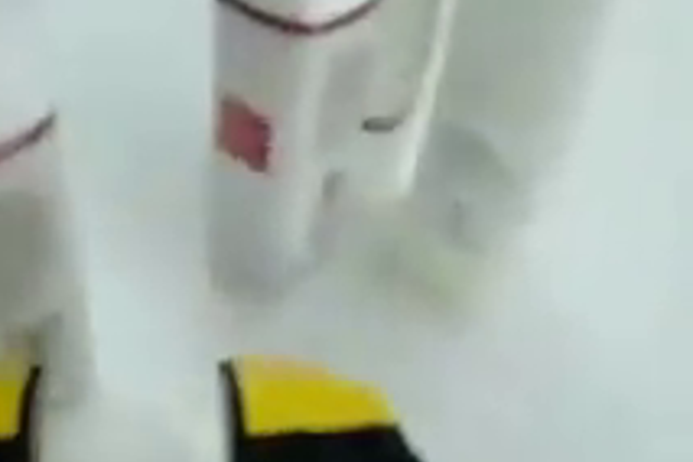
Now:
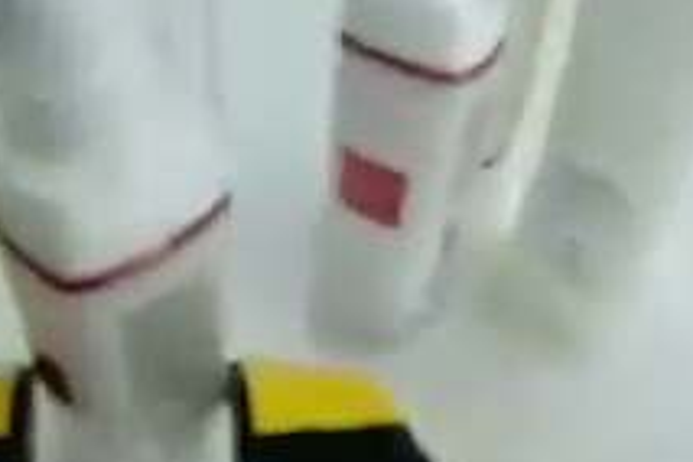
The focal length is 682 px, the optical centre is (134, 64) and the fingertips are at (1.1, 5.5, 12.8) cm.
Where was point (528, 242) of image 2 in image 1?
[420, 205]
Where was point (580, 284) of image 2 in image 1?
[464, 245]
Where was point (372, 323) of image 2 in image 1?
[263, 269]
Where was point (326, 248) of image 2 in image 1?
[218, 196]
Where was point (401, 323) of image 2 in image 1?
[286, 269]
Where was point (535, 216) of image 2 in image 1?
[425, 181]
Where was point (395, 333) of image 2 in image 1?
[281, 279]
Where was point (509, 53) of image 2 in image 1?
[386, 16]
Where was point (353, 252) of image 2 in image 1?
[239, 199]
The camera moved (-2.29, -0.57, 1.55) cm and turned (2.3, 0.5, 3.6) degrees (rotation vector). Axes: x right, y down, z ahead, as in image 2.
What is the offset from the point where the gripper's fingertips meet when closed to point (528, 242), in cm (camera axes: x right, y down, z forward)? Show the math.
Match in image 1: (420, 205)
Lens distortion: too large to triangulate
Estimated depth ≈ 14.1 cm
Right of the camera ≈ 9.5 cm
Down from the camera ≈ 4.3 cm
Offset = (right, down, depth) - fingertips = (9.5, 4.3, 14.1) - (1.1, 5.5, 12.8) = (8.4, -1.2, 1.3) cm
Would closing now pinch that exact spot? no
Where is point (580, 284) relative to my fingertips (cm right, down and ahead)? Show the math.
Match in image 1: (464, 245)
Lens distortion: too large to triangulate
Estimated depth ≈ 12.9 cm
Right of the camera ≈ 10.5 cm
Down from the camera ≈ 5.2 cm
Offset = (right, down, depth) - fingertips = (10.5, 5.2, 12.9) - (1.1, 5.5, 12.8) = (9.4, -0.3, 0.1) cm
Would closing now pinch that exact spot? no
